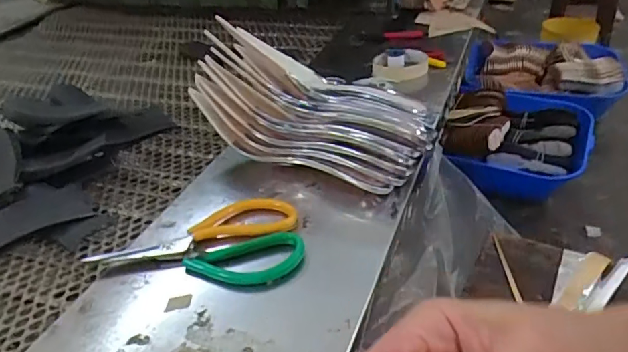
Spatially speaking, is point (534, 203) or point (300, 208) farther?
point (534, 203)

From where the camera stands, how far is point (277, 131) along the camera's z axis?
528 millimetres

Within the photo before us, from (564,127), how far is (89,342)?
159.2cm

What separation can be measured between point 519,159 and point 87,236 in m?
1.28

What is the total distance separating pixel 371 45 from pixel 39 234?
519mm

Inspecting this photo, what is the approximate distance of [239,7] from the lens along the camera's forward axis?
1012 mm

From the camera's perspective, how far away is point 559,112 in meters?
1.70

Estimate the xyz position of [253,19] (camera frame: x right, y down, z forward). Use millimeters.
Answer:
(-123, -320, 1028)

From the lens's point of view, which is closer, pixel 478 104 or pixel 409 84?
pixel 409 84

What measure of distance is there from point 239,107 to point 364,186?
152 mm

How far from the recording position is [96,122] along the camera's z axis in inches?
23.98

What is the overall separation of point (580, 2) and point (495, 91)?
684mm

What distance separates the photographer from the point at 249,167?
1.812 feet

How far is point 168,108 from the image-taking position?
30.45 inches

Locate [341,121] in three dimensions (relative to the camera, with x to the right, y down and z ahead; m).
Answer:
(0.028, -0.056, 0.516)

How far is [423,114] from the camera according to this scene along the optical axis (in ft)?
1.87

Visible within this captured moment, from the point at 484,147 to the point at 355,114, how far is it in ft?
3.83

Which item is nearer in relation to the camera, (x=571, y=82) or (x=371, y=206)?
(x=371, y=206)

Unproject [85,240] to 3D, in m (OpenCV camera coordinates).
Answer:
(-0.236, 0.067, 0.521)

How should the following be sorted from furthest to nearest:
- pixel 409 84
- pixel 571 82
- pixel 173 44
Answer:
pixel 571 82 → pixel 173 44 → pixel 409 84

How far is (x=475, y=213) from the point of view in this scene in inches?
49.88

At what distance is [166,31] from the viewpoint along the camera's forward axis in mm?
1017

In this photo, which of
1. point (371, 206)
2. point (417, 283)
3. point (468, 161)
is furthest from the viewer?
point (468, 161)
